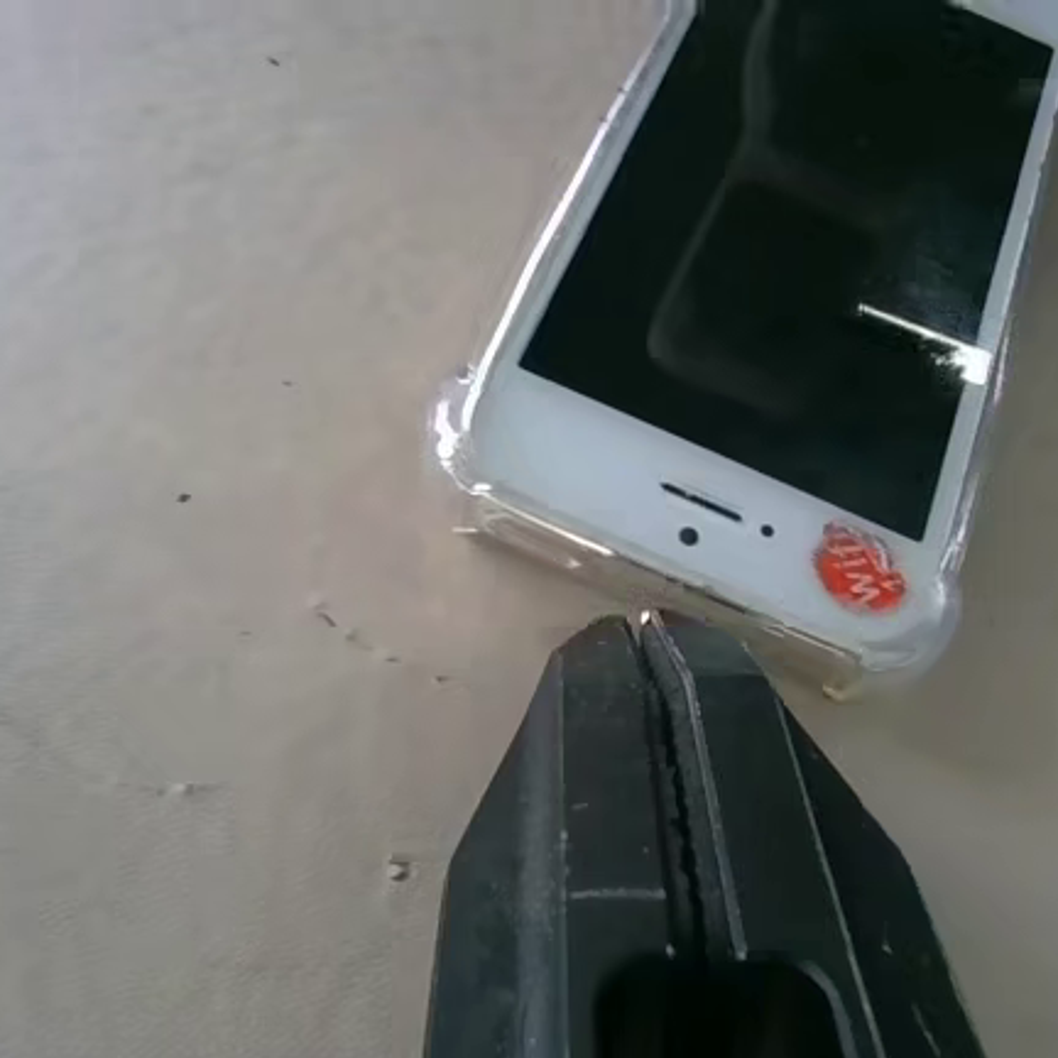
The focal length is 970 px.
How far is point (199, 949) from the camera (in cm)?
8.9
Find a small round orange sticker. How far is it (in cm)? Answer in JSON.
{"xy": [865, 571], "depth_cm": 10.8}
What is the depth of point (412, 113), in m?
0.134
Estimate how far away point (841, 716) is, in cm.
10.8
